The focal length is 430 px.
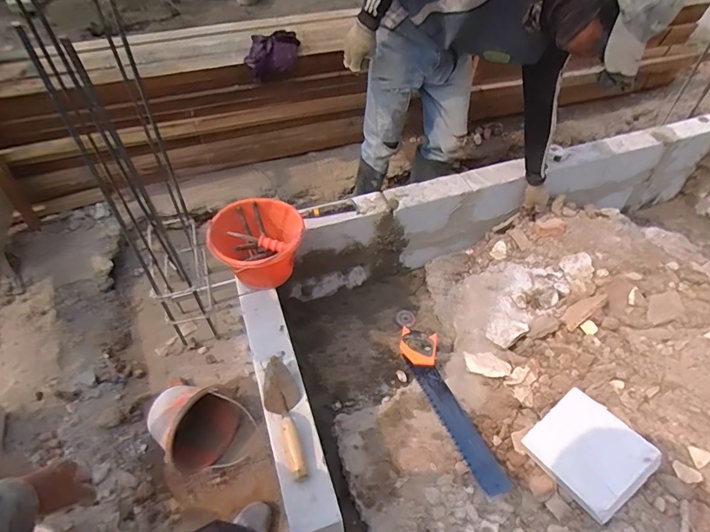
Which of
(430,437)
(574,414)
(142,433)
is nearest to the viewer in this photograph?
(574,414)

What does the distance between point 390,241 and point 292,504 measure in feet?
2.695

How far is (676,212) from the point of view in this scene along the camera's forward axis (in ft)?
5.685

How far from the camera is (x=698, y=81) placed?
1913 mm

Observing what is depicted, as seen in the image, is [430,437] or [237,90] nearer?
[430,437]

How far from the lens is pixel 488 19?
102.0 cm

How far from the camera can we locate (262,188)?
177.2 cm

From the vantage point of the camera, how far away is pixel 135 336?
4.594 ft

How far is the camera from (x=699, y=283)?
1.161 metres

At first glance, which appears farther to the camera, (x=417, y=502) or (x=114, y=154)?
(x=114, y=154)

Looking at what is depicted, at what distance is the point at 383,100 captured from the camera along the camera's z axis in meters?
1.376

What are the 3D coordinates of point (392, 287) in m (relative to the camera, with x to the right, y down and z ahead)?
(0.131, 0.075, 1.498)

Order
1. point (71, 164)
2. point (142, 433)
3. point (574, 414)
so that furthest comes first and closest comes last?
1. point (71, 164)
2. point (142, 433)
3. point (574, 414)

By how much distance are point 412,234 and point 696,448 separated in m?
0.885

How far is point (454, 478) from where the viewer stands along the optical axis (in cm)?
104.7

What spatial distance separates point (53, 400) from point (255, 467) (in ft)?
1.921

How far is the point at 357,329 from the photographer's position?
146.1 centimetres

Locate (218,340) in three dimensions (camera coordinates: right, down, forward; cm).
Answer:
(-44.8, 24.5, 142.5)

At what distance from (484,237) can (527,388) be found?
58.5 centimetres

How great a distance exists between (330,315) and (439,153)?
2.184 feet

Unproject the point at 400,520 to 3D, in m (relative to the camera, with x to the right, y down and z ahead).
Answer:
(0.105, 0.591, 1.003)

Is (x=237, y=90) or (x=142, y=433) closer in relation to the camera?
(x=142, y=433)

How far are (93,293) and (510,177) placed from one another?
1426 mm
